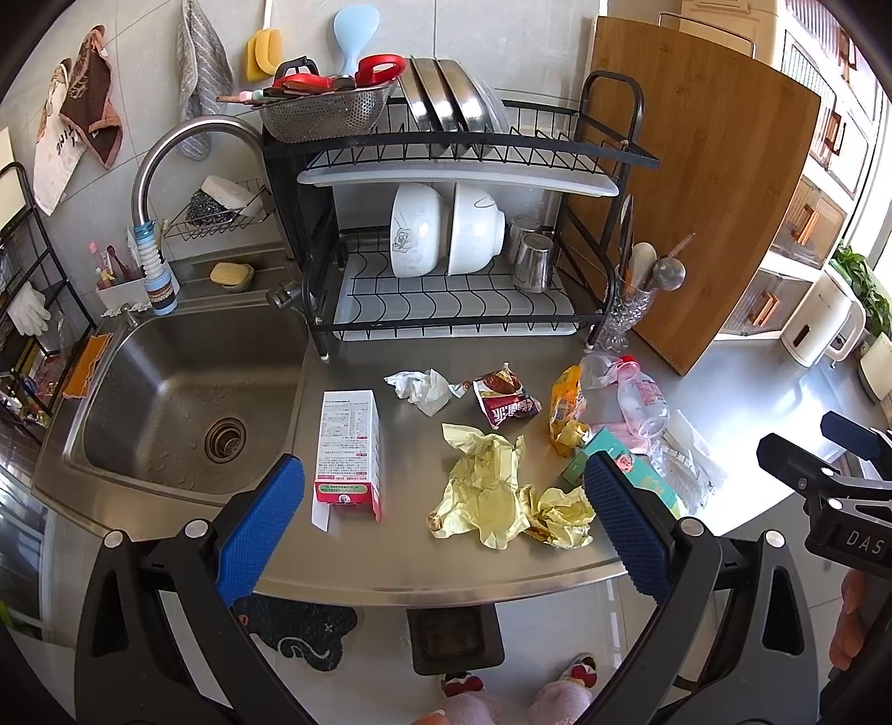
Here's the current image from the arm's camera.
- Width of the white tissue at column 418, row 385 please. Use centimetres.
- My estimate is 4.6 cm.
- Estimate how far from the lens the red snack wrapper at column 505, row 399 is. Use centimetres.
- Roughly 38.8 cm.
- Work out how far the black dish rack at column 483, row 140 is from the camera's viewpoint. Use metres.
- It's about 0.260 m away.
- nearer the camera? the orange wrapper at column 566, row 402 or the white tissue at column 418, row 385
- The orange wrapper, it seems.
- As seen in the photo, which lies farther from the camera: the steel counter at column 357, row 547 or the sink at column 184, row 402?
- My answer is the sink.
